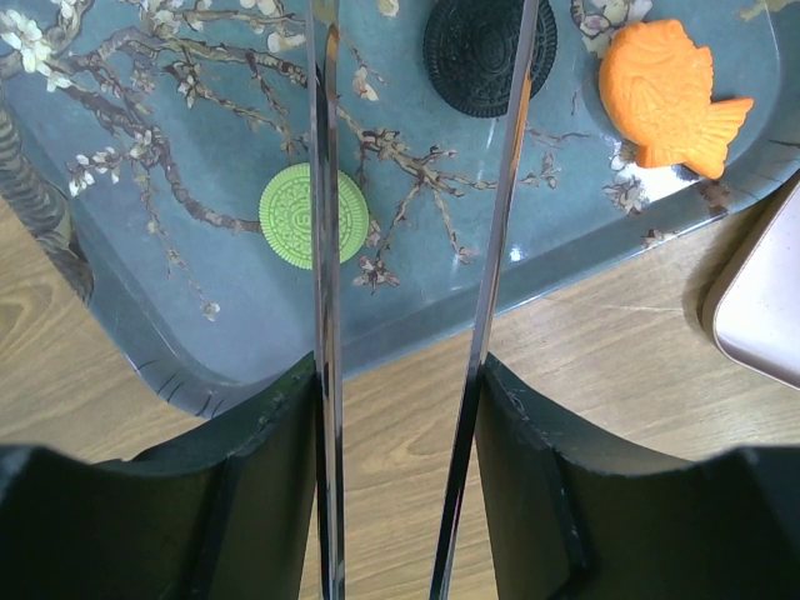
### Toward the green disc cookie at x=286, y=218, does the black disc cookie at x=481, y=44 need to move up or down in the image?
down

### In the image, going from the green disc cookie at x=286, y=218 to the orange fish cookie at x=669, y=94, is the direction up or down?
up

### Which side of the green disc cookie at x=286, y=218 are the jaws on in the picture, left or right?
right

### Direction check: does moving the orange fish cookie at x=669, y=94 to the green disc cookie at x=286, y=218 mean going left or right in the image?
left

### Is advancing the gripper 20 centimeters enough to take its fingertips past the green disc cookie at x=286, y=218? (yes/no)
yes

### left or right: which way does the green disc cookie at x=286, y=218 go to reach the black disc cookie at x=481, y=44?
right

